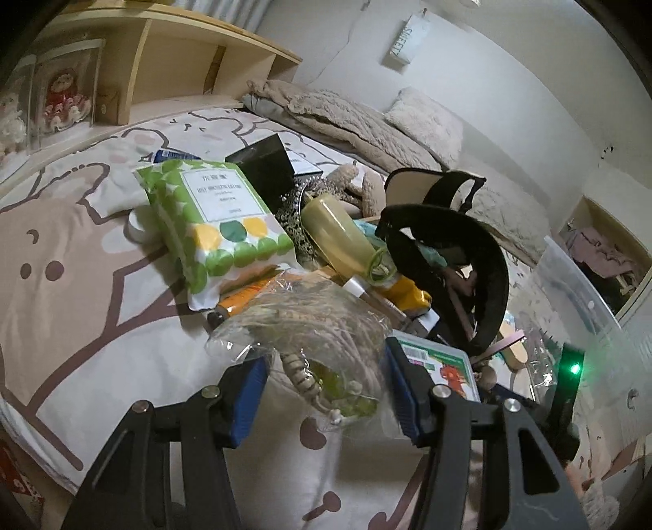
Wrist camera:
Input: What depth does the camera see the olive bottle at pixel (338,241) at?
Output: 29.8 cm
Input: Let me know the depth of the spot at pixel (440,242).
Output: 30.8 cm
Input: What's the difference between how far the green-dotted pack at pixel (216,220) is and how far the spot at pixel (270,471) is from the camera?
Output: 6.6 cm
